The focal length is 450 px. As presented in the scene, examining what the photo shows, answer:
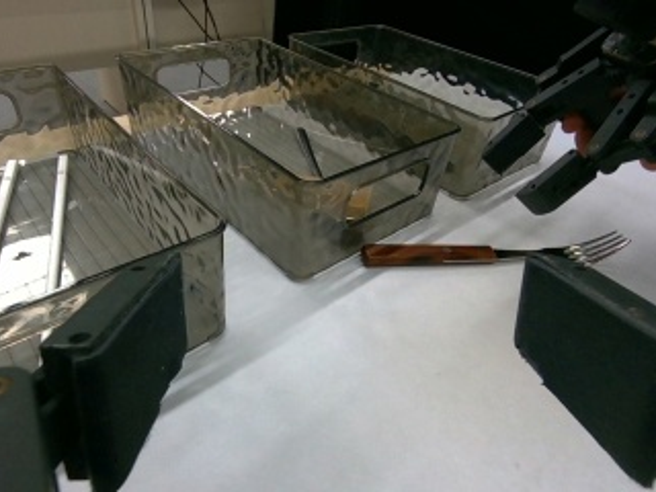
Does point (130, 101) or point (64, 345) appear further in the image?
point (130, 101)

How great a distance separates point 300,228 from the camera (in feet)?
0.868

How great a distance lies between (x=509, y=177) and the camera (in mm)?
440

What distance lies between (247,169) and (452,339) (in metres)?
0.166

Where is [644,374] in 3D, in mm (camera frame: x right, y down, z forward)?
(48, 19, 68)

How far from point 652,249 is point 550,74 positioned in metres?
0.176

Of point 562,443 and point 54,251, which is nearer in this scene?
point 562,443

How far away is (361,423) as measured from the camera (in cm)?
22.0

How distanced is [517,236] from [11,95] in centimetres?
41.5

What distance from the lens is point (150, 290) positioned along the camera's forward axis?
8.2cm

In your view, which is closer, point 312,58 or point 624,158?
point 624,158

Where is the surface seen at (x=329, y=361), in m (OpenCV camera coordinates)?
(0.000, 0.064, 0.247)

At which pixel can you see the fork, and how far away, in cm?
[486,251], 32.9 cm

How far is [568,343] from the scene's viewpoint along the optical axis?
0.082 meters

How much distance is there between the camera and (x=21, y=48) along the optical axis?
1.141 m

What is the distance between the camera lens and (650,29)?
0.806 feet

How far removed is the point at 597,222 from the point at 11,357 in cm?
42.8

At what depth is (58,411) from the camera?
63 millimetres
